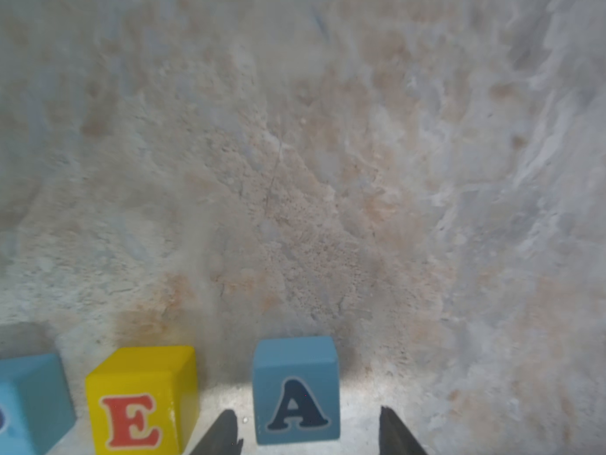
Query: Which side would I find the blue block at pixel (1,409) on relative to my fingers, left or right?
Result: My answer: left.
